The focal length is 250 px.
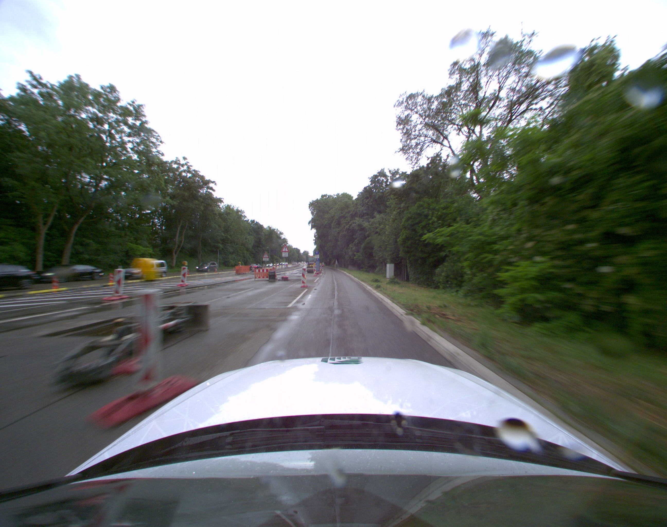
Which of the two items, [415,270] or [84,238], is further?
[84,238]

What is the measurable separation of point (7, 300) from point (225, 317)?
9698 mm

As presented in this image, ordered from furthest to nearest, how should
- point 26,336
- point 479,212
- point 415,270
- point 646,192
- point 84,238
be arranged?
point 84,238 > point 415,270 > point 479,212 > point 26,336 > point 646,192

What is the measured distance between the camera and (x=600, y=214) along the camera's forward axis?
15.0 feet

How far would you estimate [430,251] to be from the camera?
14.5m

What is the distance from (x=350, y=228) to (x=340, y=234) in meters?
12.0

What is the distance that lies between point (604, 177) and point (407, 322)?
4852mm

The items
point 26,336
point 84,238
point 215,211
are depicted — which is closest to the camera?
point 26,336

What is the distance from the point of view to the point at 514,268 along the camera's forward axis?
5.26m

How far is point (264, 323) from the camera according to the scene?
650 centimetres

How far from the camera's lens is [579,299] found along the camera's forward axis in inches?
186

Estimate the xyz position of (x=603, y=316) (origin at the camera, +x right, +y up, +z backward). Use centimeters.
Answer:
(482, -97, -453)

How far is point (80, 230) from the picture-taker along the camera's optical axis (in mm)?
26510

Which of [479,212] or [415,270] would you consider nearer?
[479,212]

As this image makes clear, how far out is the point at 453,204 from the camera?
14.2 metres

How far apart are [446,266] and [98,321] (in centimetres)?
1375

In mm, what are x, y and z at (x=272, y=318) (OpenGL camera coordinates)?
(-1851, -1566, -7000)

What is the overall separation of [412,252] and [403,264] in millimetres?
6022

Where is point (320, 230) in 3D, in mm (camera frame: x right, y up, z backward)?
(-5533, 9858, -79331)

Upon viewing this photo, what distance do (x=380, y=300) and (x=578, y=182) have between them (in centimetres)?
661

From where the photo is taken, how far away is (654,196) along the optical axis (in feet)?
14.1

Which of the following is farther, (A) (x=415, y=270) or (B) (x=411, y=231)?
(A) (x=415, y=270)

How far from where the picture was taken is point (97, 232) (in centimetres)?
2551
